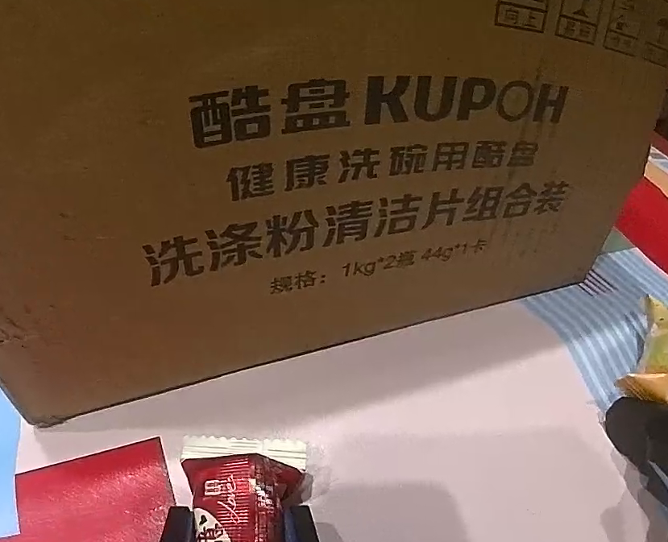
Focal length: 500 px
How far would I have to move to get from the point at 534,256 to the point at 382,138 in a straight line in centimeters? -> 8.8 cm
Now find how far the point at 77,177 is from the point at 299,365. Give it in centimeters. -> 9.3 cm
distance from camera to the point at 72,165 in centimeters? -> 8.7 cm
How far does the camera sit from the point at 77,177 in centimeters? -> 8.9 cm
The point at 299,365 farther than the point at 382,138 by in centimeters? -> 4.2 cm
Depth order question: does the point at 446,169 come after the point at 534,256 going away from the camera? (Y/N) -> N
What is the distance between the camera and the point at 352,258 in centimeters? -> 13.8 cm
